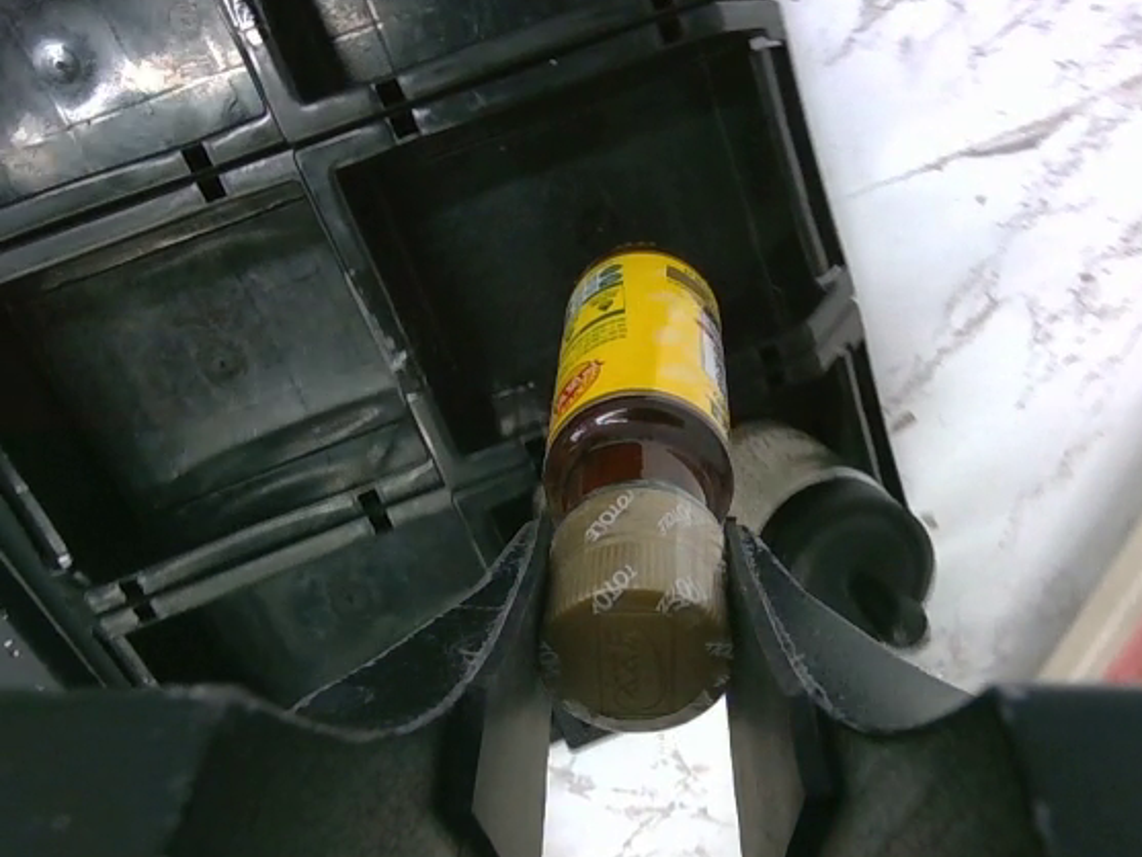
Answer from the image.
| the lid at 636,624 grasp width | 2.6 centimetres |
| the lid at 636,624 size along longest axis | 3.8 centimetres |
